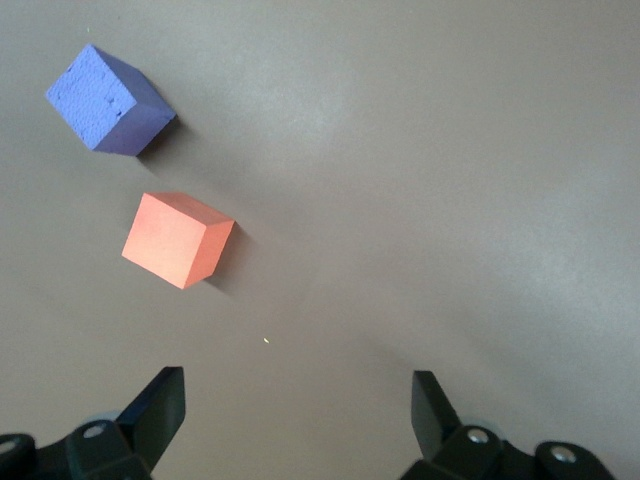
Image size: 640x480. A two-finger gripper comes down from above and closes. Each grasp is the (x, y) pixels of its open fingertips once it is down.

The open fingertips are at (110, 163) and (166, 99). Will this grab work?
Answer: Yes

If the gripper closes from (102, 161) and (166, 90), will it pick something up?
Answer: Yes

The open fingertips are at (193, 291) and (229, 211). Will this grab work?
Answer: Yes

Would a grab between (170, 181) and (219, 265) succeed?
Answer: Yes

